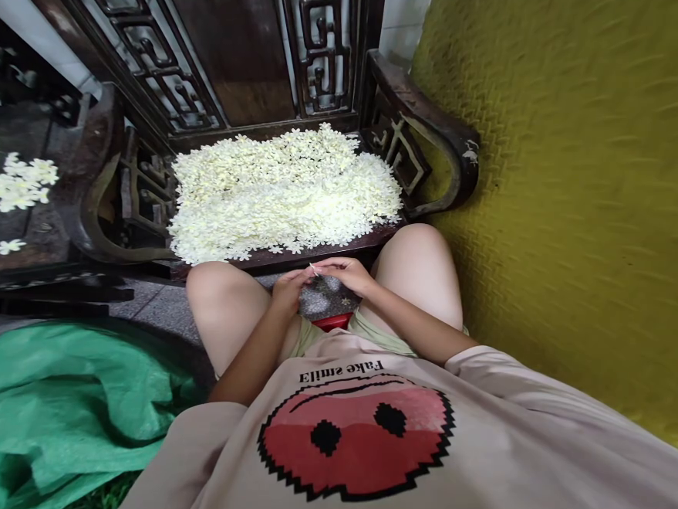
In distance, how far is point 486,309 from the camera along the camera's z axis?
0.462 m

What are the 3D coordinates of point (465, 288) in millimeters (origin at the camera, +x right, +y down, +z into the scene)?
(263, 95, 523)

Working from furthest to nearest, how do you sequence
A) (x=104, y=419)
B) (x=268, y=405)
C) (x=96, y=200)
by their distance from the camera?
(x=104, y=419) → (x=96, y=200) → (x=268, y=405)

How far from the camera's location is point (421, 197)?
0.595 metres

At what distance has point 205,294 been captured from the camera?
0.391m

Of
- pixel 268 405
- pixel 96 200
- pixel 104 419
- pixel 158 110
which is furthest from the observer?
pixel 158 110

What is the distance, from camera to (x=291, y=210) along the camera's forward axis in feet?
1.725

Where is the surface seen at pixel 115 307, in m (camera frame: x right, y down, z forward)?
(-0.821, 0.258, 0.842)

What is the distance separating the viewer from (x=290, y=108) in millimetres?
613

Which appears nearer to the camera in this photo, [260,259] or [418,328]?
[418,328]

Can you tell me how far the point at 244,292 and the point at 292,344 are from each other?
0.463ft

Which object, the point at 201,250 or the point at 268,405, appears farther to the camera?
the point at 201,250

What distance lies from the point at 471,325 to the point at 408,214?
355mm

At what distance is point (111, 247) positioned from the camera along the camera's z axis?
37.0 centimetres

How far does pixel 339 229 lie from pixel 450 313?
0.318 metres

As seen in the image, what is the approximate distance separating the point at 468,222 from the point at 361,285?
25.6cm

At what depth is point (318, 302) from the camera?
857 mm

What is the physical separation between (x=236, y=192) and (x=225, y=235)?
15.6 centimetres

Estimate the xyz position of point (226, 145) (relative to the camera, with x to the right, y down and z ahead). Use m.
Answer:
(-0.300, -0.383, 0.633)

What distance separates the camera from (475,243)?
17.88 inches

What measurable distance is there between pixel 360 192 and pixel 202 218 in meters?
0.359

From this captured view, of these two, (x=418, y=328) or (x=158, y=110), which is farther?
(x=158, y=110)

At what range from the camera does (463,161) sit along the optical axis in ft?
1.252
